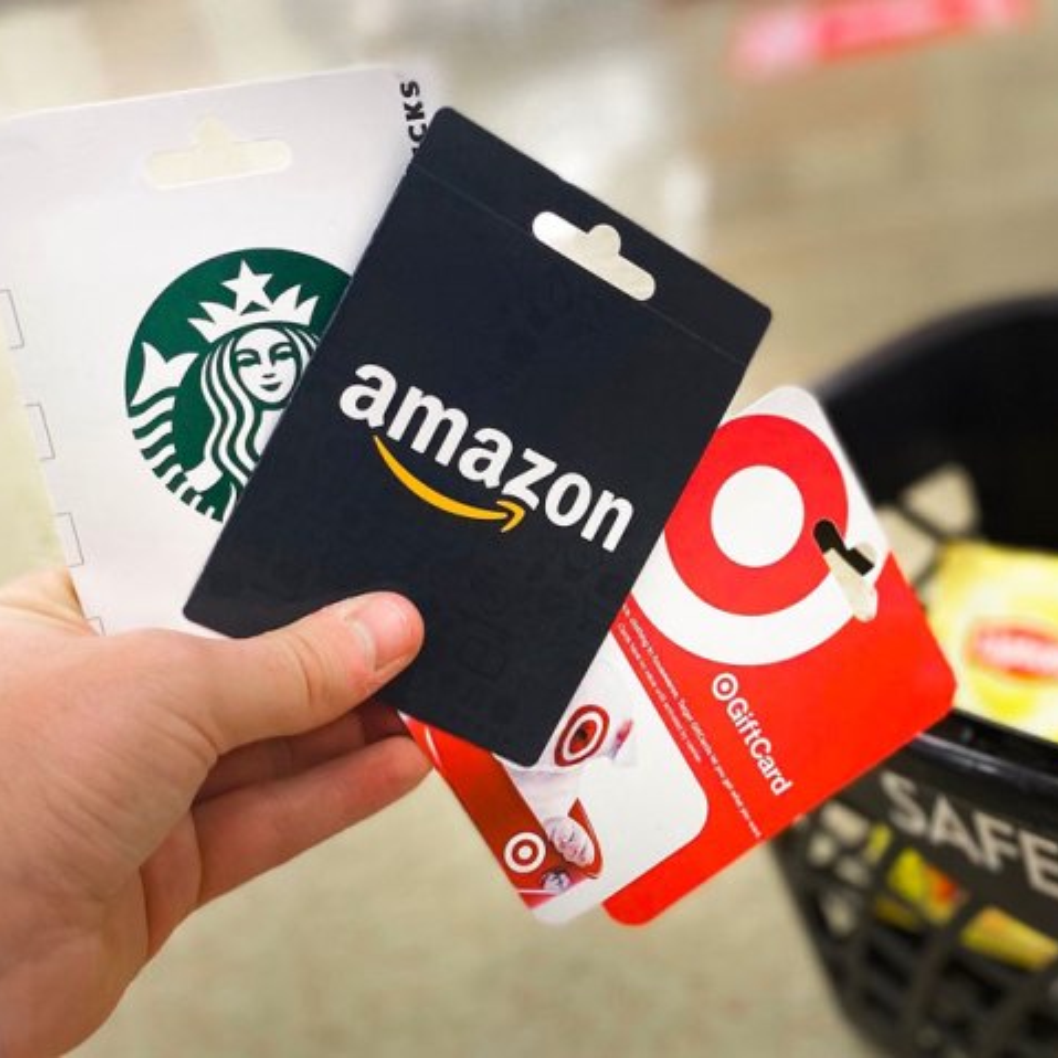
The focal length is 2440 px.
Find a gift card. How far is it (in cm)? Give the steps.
Pixel: (487, 434)
Edge pixels: (394, 703), (593, 199)
Apparent size = √((593 − 394)² + (703 − 199)²) = 542 px
Real size ≈ 13.8 cm
Distance = focal length × real size / apparent size = 2440 × 13.8 / 542 = 62.1 cm
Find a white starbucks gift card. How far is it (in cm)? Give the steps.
Pixel: (175, 299)
Edge pixels: (82, 604), (259, 82)
Apparent size = √((259 − 82)² + (604 − 82)²) = 551 px
Real size ≈ 13.7 cm
Distance = focal length × real size / apparent size = 2440 × 13.7 / 551 = 60.7 cm
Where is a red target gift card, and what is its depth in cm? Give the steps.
Pixel: (716, 685)
Edge pixels: (535, 911), (866, 504)
Apparent size = √((866 − 535)² + (911 − 504)²) = 525 px
Real size ≈ 13.9 cm
Distance = focal length × real size / apparent size = 2440 × 13.9 / 525 = 64.6 cm
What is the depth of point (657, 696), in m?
0.647
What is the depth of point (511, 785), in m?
0.649
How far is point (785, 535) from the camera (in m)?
0.649
